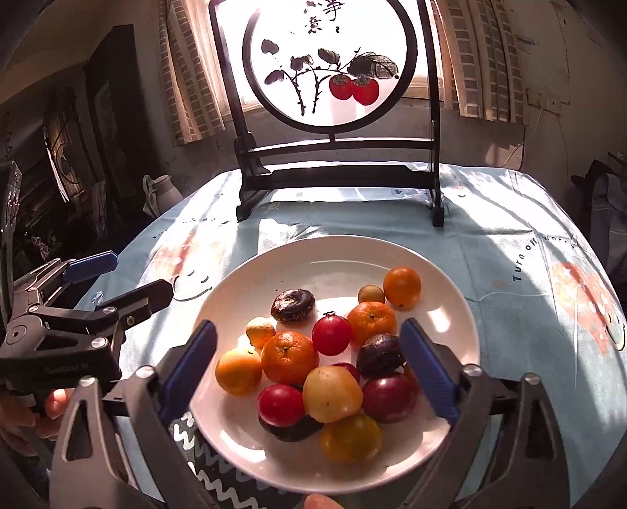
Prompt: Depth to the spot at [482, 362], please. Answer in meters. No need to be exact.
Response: Looks like 0.15m.

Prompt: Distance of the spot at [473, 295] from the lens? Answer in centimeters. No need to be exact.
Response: The spot at [473, 295] sits about 21cm away.

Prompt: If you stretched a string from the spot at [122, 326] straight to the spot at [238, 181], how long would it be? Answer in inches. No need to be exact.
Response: Close to 23in.

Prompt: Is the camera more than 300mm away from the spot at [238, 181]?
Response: yes

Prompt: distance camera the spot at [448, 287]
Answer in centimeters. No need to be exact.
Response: About 20cm from the camera.

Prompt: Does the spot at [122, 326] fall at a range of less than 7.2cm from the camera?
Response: no

